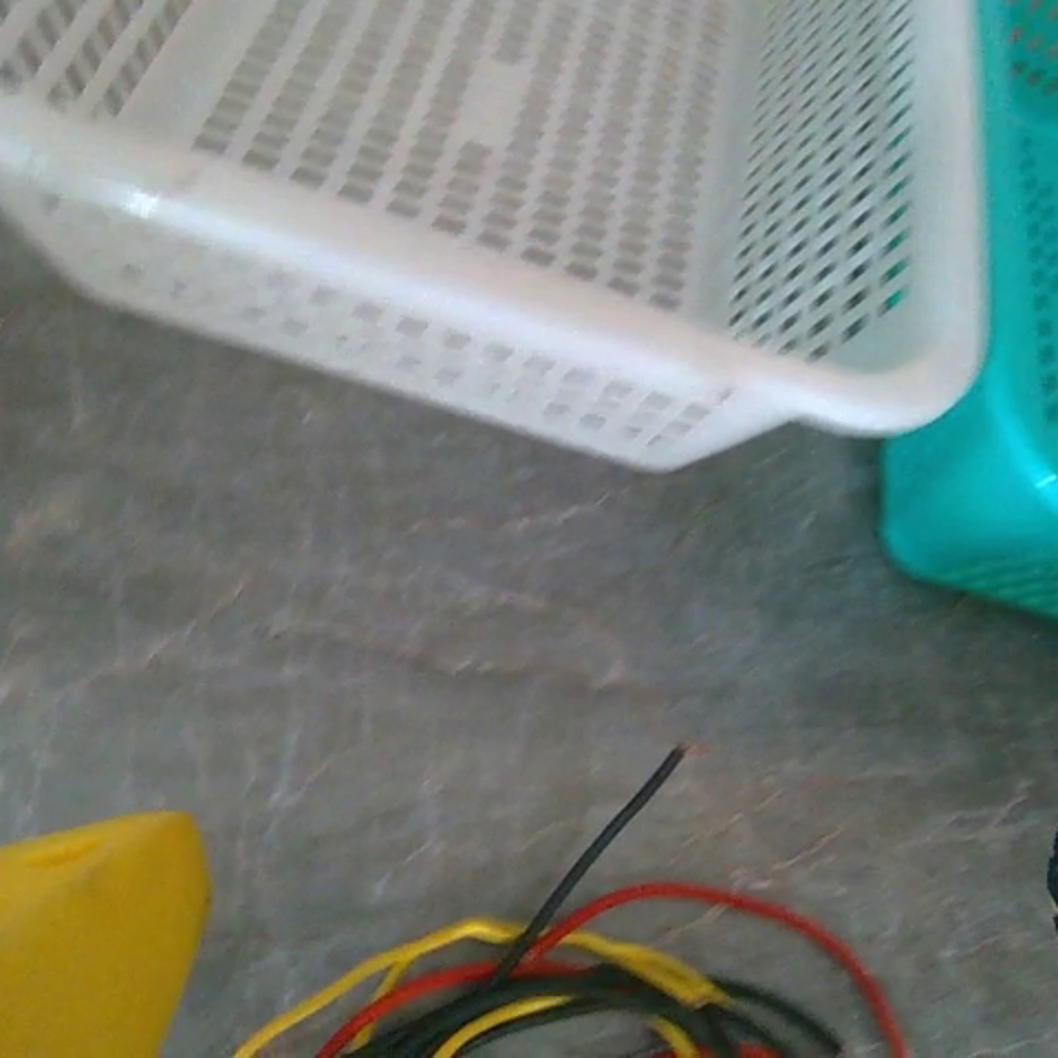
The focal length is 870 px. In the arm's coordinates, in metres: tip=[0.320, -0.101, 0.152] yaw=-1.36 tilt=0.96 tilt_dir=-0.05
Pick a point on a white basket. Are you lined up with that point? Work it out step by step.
White basket: pixel (646, 232)
Going straight down, the gripper lands at: (432, 912)
Gap right in the picture: about 0.056 m
Gap up in the picture: about 0.232 m
Picture right, in the arm's axes = (cos(yaw), sin(yaw)) = (cos(-1.36), sin(-1.36)) = (0.209, -0.978)
Picture up, in the arm's axes = (-sin(yaw), cos(yaw)) = (0.978, 0.209)
Move = gap right * picture right + gap up * picture up = 0.056 * (0.209, -0.978) + 0.232 * (0.978, 0.209) = (0.239, -0.006) m
New position = tip + move = (0.320, -0.101) + (0.239, -0.006) = (0.559, -0.107) m
Distance to move = sqrt(0.239^2 + (-0.006)^2) = 0.239 m
Lined up (within 0.02 m)? 0.239 >= 0.02, so no
